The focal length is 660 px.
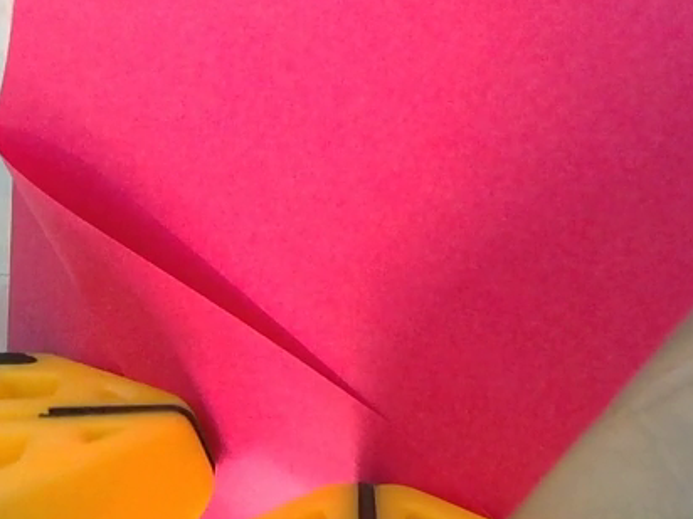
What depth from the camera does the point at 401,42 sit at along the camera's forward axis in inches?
2.59

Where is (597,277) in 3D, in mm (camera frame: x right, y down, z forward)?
(24, 2, 63)

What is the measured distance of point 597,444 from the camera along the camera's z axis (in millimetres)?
70

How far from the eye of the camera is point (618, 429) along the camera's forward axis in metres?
0.068

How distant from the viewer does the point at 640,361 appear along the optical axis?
6.4cm

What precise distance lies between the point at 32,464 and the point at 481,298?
0.060 metres

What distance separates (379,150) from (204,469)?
0.201 ft

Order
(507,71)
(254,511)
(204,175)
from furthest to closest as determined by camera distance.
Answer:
(254,511), (204,175), (507,71)

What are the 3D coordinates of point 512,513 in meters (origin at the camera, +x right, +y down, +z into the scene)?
(0.020, 0.031, 0.080)

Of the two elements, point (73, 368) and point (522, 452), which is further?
point (73, 368)

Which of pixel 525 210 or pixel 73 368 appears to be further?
pixel 73 368

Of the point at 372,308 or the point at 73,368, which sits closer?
the point at 372,308

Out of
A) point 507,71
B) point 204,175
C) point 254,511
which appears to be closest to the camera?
point 507,71

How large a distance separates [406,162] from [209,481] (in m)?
0.064

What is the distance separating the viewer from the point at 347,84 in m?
0.071

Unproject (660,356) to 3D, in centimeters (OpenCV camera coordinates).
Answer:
(3.0, 0.9, 6.3)

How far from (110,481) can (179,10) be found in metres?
0.061

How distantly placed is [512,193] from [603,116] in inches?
0.44

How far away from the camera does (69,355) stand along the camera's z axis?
12.4 cm

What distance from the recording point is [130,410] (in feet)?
0.335

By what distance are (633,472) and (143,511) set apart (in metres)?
0.065

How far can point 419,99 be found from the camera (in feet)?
0.219

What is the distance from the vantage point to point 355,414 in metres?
0.088
